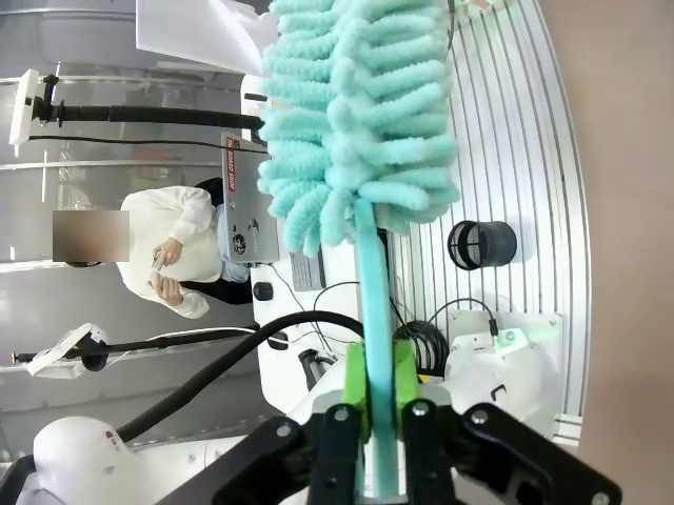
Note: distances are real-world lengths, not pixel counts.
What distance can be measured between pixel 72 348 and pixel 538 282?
1.01m

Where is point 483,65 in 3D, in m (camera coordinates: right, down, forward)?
(0.285, -0.363, 0.603)

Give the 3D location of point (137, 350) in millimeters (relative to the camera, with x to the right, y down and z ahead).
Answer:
(-495, 228, 889)

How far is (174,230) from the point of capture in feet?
4.46

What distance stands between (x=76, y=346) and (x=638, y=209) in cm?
109.8

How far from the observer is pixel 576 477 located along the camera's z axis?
2.84 inches

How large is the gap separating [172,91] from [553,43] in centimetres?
260.1

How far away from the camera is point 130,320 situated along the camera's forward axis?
190.4 centimetres

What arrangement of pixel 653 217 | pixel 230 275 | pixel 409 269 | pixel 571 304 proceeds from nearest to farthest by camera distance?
pixel 653 217 < pixel 571 304 < pixel 409 269 < pixel 230 275

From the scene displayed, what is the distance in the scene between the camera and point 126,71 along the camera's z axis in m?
2.24

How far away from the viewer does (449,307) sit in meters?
0.71

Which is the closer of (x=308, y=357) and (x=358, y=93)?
(x=358, y=93)

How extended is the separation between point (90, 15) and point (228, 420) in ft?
10.04

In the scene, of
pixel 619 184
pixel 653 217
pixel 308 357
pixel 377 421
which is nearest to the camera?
pixel 377 421

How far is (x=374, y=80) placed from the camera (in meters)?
0.14

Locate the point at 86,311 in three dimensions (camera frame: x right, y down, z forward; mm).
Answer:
(-1322, 269, 1796)

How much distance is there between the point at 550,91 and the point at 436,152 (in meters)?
0.53

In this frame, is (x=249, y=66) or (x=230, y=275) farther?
(x=230, y=275)

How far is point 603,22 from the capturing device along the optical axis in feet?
0.99

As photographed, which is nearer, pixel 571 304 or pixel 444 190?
pixel 444 190

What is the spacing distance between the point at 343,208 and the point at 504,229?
50.6cm

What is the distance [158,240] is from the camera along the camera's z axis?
4.467ft

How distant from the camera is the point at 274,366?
3.940 ft
